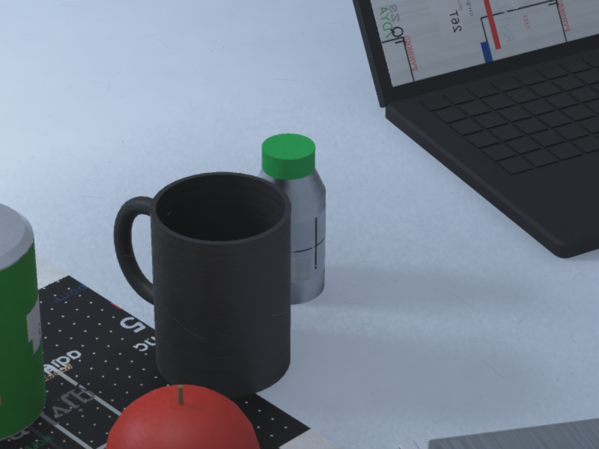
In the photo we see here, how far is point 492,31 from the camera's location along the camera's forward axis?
1361 mm

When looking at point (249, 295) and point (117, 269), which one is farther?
point (117, 269)

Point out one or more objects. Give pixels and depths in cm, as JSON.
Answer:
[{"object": "mug", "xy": [216, 283], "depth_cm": 102.4}]

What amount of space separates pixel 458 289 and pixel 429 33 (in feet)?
0.818

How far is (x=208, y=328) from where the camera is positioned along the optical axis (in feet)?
3.409

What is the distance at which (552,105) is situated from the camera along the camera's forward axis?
52.12 inches

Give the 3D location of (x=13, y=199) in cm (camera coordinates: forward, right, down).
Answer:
(124.0, -17.8, -1.6)

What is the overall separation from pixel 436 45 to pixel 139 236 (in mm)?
267

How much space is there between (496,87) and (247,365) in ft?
1.219

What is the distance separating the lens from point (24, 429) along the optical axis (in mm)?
1031

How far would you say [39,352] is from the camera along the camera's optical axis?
1028 mm

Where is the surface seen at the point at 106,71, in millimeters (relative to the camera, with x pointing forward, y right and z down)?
(1389, -135, -107)

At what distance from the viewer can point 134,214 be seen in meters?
1.079

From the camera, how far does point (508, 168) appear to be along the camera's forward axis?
49.19 inches

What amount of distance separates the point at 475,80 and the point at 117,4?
0.293 m

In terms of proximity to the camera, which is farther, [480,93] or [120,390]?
[480,93]

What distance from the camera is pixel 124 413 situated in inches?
37.50

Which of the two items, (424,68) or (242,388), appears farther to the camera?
(424,68)
